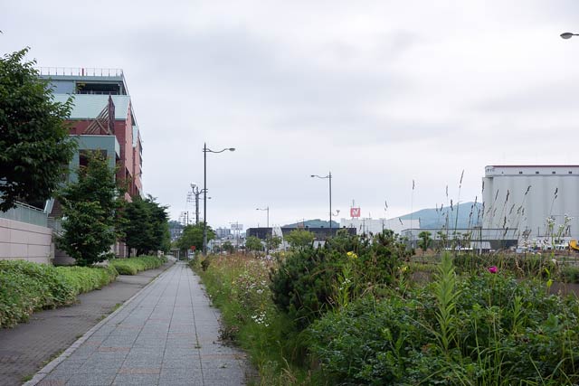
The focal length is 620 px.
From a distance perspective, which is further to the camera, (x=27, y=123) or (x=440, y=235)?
(x=27, y=123)

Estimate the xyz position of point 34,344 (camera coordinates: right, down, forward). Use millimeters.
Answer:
(-4001, 2388, 9711)

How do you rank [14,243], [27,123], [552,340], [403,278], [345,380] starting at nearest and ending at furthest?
[552,340]
[345,380]
[403,278]
[27,123]
[14,243]

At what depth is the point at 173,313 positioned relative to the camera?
15391 millimetres

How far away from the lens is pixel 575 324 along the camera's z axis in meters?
3.87

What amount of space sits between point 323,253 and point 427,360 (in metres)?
4.35

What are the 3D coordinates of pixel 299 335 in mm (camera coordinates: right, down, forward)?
(119, 1633, 7062)

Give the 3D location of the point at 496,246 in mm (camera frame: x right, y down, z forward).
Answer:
(2169, 560, 6484)

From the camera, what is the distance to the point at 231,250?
36.0 meters

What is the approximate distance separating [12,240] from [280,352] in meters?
17.1

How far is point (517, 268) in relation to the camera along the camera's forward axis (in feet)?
19.1

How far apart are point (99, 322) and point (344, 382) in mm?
9706

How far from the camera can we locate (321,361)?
552 cm

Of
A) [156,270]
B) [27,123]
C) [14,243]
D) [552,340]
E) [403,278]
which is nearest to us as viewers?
[552,340]

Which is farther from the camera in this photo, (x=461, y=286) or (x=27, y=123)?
(x=27, y=123)

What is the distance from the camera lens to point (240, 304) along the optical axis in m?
12.5

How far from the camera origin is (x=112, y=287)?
2547 cm

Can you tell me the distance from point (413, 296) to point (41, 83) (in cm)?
941

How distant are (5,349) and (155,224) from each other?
4618cm

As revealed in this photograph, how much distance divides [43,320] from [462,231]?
9782 mm

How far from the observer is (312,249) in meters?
8.45

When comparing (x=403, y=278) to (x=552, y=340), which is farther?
(x=403, y=278)

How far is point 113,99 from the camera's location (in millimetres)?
59812
